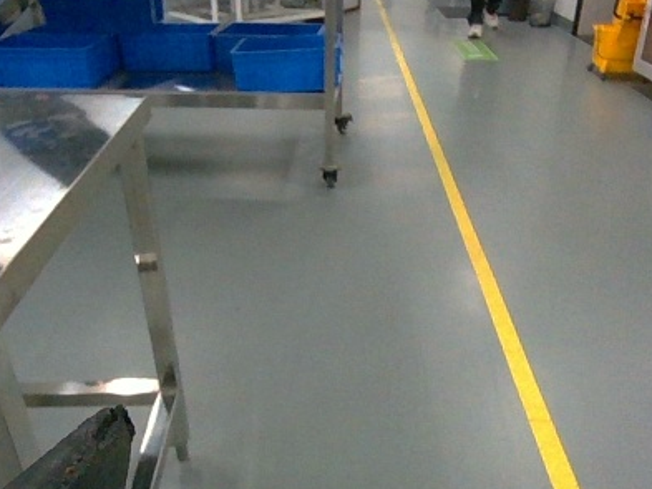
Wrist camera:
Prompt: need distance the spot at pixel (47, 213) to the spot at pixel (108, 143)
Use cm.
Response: 22.2 cm

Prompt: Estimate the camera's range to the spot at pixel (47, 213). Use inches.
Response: 26.9 in

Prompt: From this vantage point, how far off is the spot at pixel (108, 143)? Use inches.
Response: 34.8 in

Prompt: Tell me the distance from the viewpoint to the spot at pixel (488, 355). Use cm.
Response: 178.3 cm

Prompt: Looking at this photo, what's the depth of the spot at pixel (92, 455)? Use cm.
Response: 8.4 cm

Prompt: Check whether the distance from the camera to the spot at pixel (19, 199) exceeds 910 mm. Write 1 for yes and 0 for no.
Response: 0

